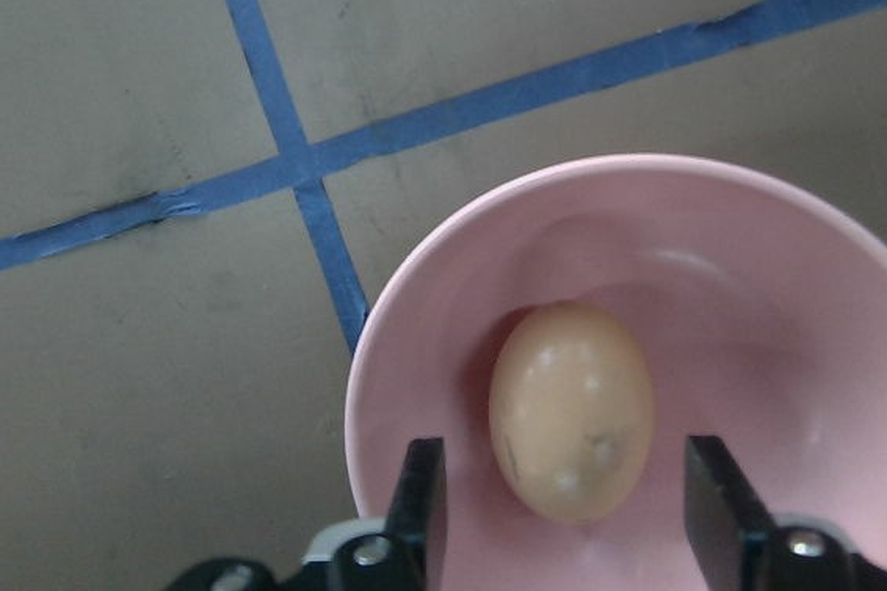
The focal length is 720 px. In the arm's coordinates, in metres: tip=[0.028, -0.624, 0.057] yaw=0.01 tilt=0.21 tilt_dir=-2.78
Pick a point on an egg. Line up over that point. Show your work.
Egg: at (572, 391)
Where the gripper would land: (569, 442)
Gap right in the picture ≈ 0.000 m
Gap up in the picture ≈ 0.012 m
Picture right, in the arm's axes = (cos(yaw), sin(yaw)) = (cos(0.01), sin(0.01)) = (1.000, 0.010)
Picture up, in the arm's axes = (-sin(yaw), cos(yaw)) = (-0.010, 1.000)
Move = gap right × picture right + gap up × picture up = 0.000 × (1.000, 0.010) + 0.012 × (-0.010, 1.000) = (0.000, 0.012) m
Goal = tip + move = (0.028, -0.624) + (0.000, 0.012) = (0.028, -0.612) m
Distance to move = √(0.000² + 0.012²) = 0.012 m
Lined up before the move (within 0.02 m)? 0.012 < 0.02, so yes
